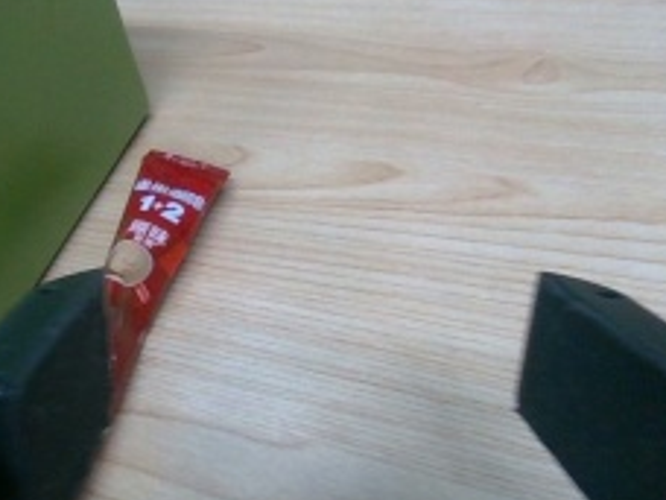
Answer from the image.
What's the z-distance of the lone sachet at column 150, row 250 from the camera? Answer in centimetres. 16.8 cm
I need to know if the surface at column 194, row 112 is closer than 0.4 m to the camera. yes
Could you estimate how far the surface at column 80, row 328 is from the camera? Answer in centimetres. 8.1 cm
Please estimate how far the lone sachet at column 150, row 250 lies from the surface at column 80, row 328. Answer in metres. 0.088 m
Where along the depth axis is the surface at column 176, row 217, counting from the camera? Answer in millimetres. 178 mm
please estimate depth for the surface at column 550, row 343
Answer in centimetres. 9.6 cm
